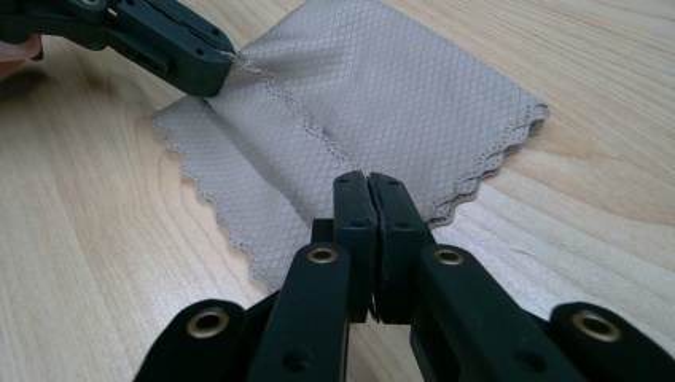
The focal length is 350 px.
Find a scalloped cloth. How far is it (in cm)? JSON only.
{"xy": [355, 94], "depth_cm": 14.5}
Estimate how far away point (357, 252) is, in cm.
7.6
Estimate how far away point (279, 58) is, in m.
0.152
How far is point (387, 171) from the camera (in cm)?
12.0
